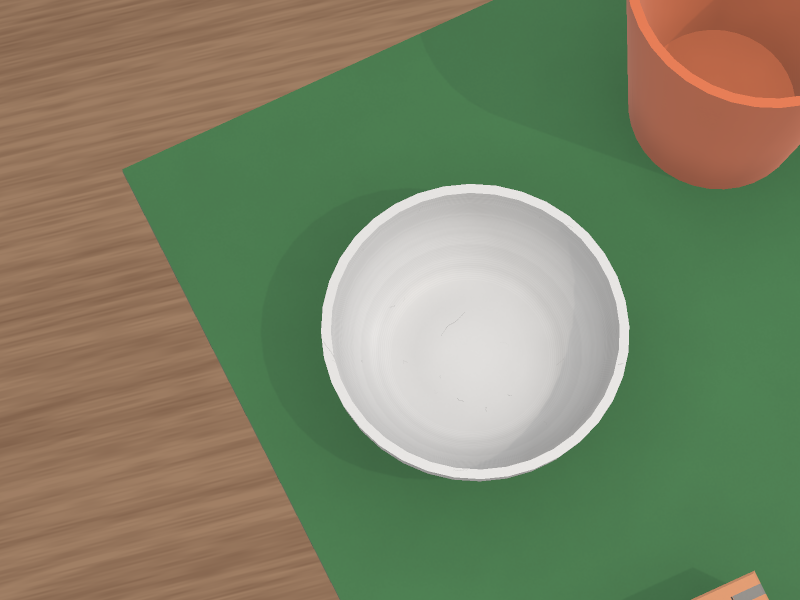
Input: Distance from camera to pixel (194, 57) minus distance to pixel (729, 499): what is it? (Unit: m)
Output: around 0.871 metres
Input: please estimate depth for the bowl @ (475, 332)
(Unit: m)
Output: around 0.857 metres
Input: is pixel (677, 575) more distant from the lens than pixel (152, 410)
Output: no
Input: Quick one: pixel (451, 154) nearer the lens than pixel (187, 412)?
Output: yes
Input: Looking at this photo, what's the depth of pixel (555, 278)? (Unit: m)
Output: around 0.855 metres
